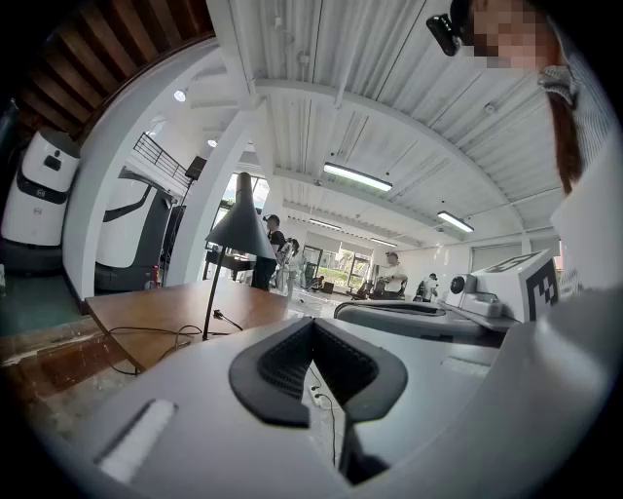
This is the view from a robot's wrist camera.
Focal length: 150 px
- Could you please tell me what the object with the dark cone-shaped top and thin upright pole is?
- It appears to be a desk lamp with a cone-shaped shade.
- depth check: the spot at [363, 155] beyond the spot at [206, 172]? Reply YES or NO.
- YES
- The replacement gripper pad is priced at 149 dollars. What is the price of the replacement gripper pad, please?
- 149 dollars.
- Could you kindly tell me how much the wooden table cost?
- I'm sorry, but the table's price can't be determined from the photo.
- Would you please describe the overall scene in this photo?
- This is a fisheye view of a bright indoor space with a white ribbed ceiling, long ceiling lights and windows at the far end. A wooden table stands near the middle, with large white and black machines to the left and several people in the background. A pale surface and a pair of dark, curved gripper jaws fill the foreground.
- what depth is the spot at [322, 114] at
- Roughly 1.51 m.
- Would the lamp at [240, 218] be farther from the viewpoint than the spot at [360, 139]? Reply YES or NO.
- NO
